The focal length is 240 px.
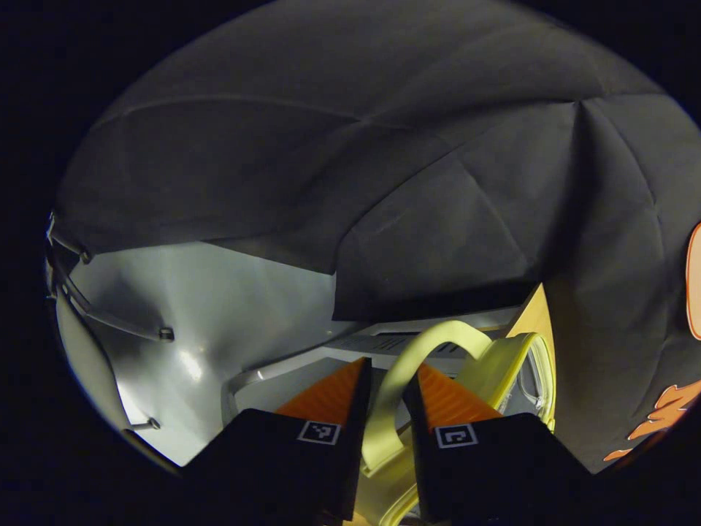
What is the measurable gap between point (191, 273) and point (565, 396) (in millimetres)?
1456

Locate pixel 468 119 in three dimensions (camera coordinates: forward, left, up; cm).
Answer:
(28.6, -18.3, 28.0)

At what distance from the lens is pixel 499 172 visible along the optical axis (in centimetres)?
41.1

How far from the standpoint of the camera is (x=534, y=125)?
0.873 ft

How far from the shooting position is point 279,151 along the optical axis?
0.325 metres

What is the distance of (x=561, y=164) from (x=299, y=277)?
1.066 m

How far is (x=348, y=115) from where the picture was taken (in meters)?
0.272

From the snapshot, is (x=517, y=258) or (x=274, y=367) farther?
(x=274, y=367)

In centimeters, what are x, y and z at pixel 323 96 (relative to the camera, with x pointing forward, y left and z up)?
(22.9, 4.9, 24.2)

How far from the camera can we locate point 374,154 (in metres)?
0.378

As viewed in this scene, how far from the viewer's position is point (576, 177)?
0.964 ft

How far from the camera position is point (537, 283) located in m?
0.490

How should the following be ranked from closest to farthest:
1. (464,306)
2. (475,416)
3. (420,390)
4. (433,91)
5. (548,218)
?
(475,416) < (420,390) < (433,91) < (548,218) < (464,306)

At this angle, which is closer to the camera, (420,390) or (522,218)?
(420,390)

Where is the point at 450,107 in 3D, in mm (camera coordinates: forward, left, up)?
(262, -140, 278)

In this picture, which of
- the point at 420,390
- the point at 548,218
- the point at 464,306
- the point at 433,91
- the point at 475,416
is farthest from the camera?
the point at 464,306

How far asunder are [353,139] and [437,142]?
0.158 metres

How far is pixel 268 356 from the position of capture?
0.952 metres

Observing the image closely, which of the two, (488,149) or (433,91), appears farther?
(488,149)

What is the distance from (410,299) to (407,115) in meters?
0.693

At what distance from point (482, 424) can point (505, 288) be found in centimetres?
68.2

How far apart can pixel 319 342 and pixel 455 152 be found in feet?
3.488

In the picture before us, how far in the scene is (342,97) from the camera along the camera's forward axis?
0.236 m
